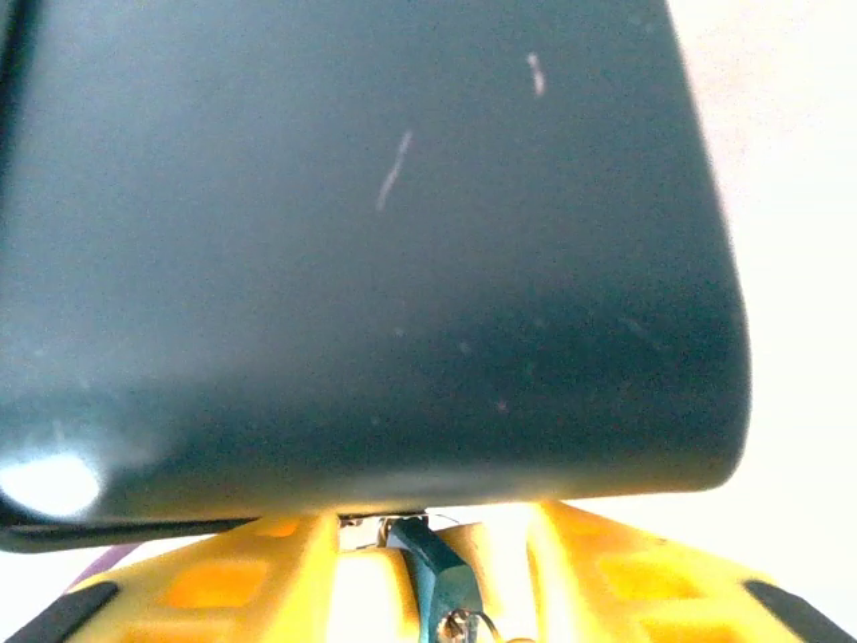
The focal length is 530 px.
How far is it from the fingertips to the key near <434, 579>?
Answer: Around 11mm
